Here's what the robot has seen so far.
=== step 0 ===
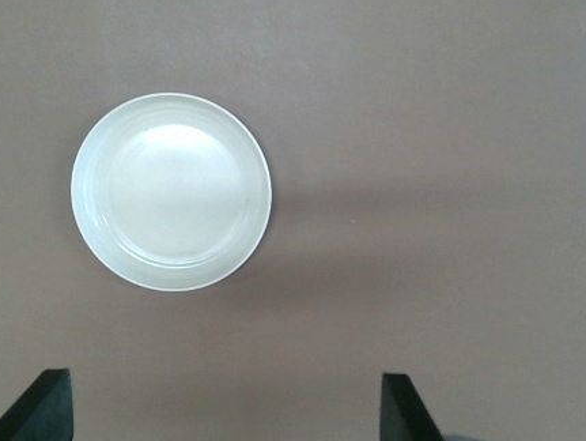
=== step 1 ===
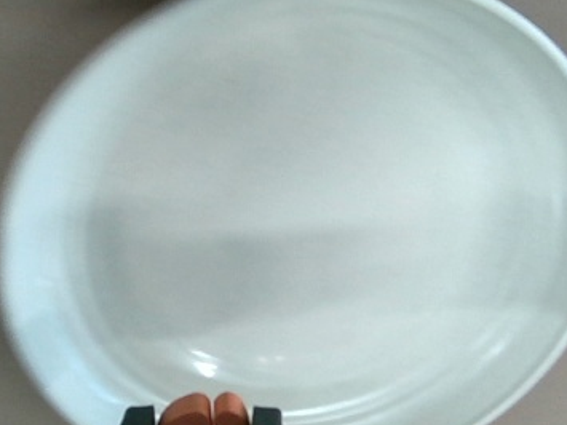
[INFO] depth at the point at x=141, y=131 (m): 0.187
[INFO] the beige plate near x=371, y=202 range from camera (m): 0.212
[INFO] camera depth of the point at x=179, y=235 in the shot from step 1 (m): 0.206
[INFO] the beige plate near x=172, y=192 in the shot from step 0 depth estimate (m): 0.530
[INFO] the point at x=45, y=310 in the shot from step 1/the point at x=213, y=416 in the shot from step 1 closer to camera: point at x=213, y=416 in the shot from step 1
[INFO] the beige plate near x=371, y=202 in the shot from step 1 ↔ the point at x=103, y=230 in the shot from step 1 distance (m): 0.090
